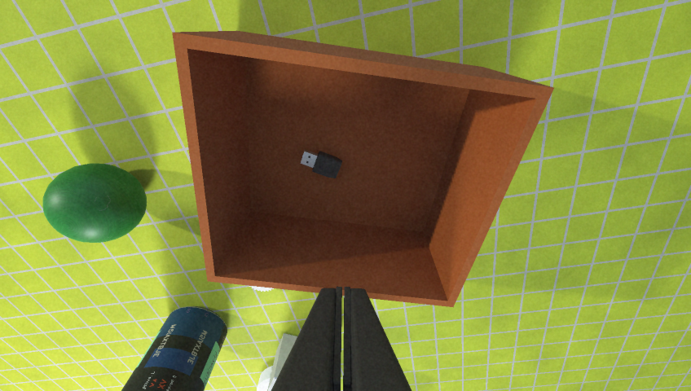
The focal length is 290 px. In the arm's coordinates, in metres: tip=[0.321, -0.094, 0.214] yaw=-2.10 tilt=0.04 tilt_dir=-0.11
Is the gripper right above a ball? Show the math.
Ball: at (94, 203)
Spot straight below the gripper: (347, 154)
Error right in the picture ≈ -0.190 m
Error up in the picture ≈ -0.022 m
Picture right, in the arm's axes = (cos(yaw), sin(yaw)) = (cos(-2.10), sin(-2.10)) = (-0.505, -0.863)
Picture up, in the arm's axes = (-sin(yaw), cos(yaw)) = (0.863, -0.505)
Move = error right × picture right + error up × picture up = -0.190 × (-0.505, -0.863) + (-0.022) × (0.863, -0.505) = (0.077, 0.175) m
Goal = tip + move = (0.321, -0.094) + (0.077, 0.175) = (0.398, 0.081) m
Length of the move = √(0.077² + 0.175²) = 0.191 m
Lined up (within 0.02 m)? 0.191 ≥ 0.02, so no
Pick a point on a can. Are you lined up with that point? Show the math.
Can: at (181, 353)
Spot straight below the gripper: (347, 154)
Error right in the picture ≈ -0.170 m
Error up in the picture ≈ -0.203 m
Picture right, in the arm's axes = (cos(yaw), sin(yaw)) = (cos(-2.10), sin(-2.10)) = (-0.505, -0.863)
Picture up, in the arm's axes = (-sin(yaw), cos(yaw)) = (0.863, -0.505)
Move = error right × picture right + error up × picture up = -0.170 × (-0.505, -0.863) + (-0.203) × (0.863, -0.505) = (-0.089, 0.249) m
Goal = tip + move = (0.321, -0.094) + (-0.089, 0.249) = (0.232, 0.155) m
Length of the move = √((-0.089)² + 0.249²) = 0.264 m
Lined up (within 0.02 m)? 0.264 ≥ 0.02, so no
